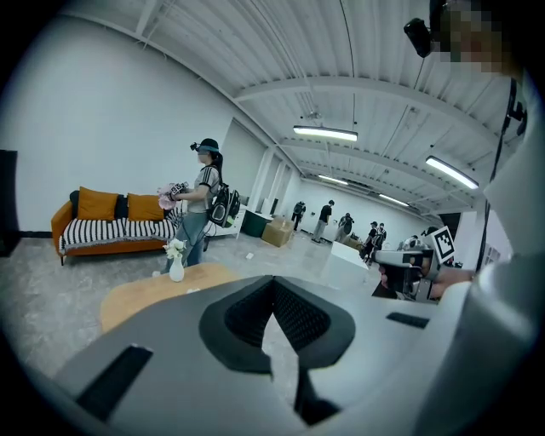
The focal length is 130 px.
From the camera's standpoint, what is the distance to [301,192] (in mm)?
5330

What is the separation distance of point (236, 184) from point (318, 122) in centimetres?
225.1

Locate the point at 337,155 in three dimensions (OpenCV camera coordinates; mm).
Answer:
(1878, -1677, 3289)

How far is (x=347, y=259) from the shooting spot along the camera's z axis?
2.064 m

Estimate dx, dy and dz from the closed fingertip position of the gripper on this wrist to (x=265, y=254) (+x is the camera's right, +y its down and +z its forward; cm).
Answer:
(-15.9, 79.9, 248.9)

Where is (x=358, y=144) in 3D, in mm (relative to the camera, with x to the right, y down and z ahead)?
(1905, -1542, 2344)

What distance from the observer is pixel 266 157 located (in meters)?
3.618

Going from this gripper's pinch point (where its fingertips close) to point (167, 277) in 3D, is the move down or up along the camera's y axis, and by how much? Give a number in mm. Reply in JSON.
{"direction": "down", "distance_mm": 381}

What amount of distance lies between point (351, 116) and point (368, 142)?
83.3cm

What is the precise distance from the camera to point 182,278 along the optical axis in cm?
71.7

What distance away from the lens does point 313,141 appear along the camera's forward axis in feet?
9.854

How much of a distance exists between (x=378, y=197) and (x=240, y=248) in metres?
5.146

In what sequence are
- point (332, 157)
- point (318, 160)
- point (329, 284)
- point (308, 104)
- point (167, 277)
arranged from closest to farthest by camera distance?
point (167, 277)
point (308, 104)
point (329, 284)
point (332, 157)
point (318, 160)

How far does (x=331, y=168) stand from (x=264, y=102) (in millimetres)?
3310

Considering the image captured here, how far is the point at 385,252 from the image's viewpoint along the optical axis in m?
0.204

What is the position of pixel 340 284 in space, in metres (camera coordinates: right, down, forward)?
(1.240, 1.314, 2.016)

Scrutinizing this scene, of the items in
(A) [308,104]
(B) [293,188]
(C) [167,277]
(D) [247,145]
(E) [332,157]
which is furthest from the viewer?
(B) [293,188]

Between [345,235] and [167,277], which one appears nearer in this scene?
[167,277]

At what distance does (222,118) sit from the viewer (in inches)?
78.26

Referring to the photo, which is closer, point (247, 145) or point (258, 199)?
point (247, 145)

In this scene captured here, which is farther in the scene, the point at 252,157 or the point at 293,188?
the point at 293,188

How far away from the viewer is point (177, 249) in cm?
63.8

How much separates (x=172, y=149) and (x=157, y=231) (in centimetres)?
119.2

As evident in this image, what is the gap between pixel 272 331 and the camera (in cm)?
100.6

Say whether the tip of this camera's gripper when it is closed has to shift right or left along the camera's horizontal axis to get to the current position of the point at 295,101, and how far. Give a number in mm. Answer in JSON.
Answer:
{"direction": "right", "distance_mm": 380}

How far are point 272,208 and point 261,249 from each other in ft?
8.026

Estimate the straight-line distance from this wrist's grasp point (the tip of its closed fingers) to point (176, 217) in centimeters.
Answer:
205.4
